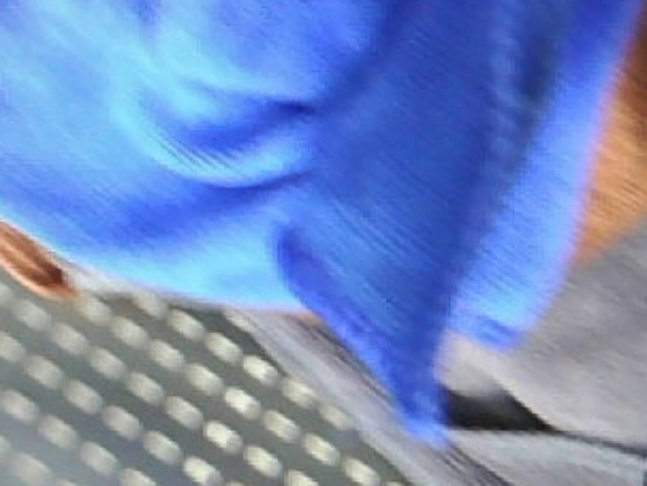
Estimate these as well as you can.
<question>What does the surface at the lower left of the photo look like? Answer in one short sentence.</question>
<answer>It is dark grey-green with rows of pale dashes.</answer>
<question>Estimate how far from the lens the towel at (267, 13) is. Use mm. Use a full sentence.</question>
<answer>From the look of it, the towel at (267, 13) is 170mm from the camera.</answer>
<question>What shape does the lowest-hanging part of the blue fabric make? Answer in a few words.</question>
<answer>a narrow, tapering point</answer>
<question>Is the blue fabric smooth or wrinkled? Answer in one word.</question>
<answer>wrinkled</answer>
